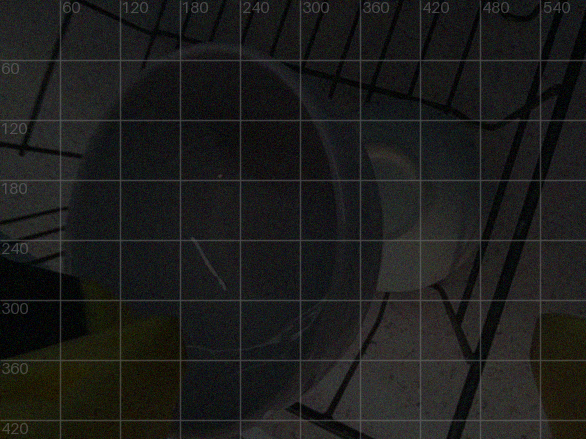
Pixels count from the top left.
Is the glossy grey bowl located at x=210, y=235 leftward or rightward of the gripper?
It's left for the glossy grey bowl located at x=210, y=235.

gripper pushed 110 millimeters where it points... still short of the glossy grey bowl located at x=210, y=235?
no

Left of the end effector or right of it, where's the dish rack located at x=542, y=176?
Looks like right.

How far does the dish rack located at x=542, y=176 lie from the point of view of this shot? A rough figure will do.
It's roughly 177 millimeters from the lens.

